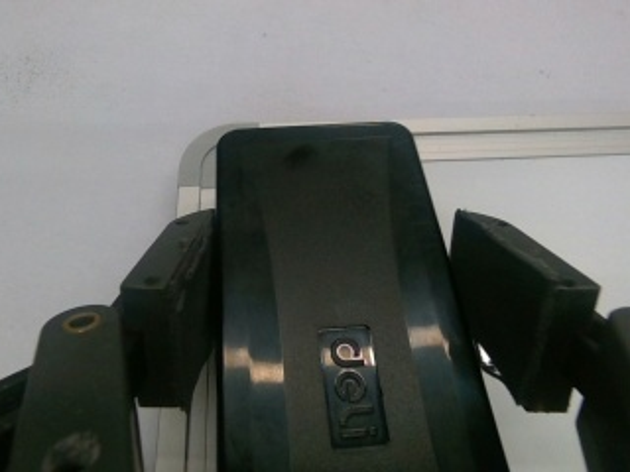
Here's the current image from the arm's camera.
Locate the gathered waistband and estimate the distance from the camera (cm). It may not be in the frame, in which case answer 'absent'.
absent

Estimate depth: the black eraser @ (337, 295). Give it in cm. It may not be in the frame, in which case answer 'absent'.
7.8 centimetres

